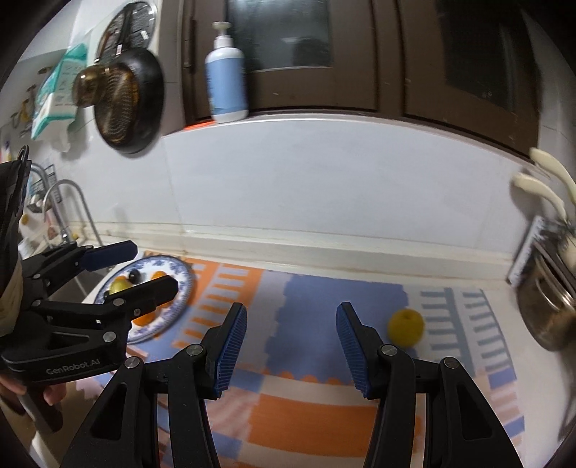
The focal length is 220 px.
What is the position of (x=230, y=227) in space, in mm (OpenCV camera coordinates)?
(-112, -38, 398)

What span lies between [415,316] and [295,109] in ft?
1.171

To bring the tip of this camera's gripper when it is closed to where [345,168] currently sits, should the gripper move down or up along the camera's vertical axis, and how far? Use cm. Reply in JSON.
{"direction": "up", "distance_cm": 15.0}

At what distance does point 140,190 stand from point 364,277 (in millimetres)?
485

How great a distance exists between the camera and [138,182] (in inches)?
14.96

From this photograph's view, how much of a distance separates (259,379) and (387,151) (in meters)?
0.336

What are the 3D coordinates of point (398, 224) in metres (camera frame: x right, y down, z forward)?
(0.172, -0.037, 0.328)

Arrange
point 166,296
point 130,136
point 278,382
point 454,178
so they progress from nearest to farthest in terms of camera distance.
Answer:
point 166,296, point 278,382, point 454,178, point 130,136

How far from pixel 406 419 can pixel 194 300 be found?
0.343 m

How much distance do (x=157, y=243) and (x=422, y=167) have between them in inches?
21.31

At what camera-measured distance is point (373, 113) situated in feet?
0.968

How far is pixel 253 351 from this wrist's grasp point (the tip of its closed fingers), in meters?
0.162

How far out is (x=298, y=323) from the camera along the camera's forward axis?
0.289m

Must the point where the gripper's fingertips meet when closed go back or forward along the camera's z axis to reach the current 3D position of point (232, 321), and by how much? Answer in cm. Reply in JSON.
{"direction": "back", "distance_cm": 3.3}

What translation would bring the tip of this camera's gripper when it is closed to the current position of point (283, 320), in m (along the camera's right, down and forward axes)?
(-0.012, 0.064, 0.166)

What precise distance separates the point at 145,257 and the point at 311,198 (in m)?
0.363

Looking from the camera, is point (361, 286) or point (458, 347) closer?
point (458, 347)

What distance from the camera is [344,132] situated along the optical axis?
268 millimetres

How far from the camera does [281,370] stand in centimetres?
23.2

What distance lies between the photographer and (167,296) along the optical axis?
0.121 meters

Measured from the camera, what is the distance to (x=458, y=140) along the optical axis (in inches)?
8.97

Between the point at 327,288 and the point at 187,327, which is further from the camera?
the point at 327,288

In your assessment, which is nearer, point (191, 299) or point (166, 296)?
point (166, 296)

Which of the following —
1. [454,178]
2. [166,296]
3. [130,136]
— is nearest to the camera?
[166,296]

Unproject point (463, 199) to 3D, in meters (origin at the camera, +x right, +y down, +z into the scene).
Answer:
(0.277, -0.078, 0.273)

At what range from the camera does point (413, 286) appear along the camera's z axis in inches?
12.89

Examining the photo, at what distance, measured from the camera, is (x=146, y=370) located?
0.205 ft
